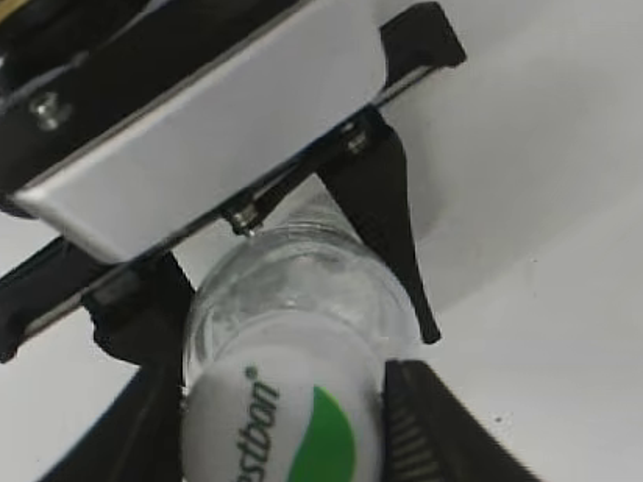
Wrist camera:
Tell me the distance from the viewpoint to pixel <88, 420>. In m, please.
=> 0.304 m
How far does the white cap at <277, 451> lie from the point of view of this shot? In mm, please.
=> 107 mm
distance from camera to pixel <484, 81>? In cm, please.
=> 28.3 cm
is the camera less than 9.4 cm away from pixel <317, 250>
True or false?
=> false
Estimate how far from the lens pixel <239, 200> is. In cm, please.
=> 19.3 cm
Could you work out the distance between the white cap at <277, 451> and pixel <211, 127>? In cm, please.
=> 5.5 cm
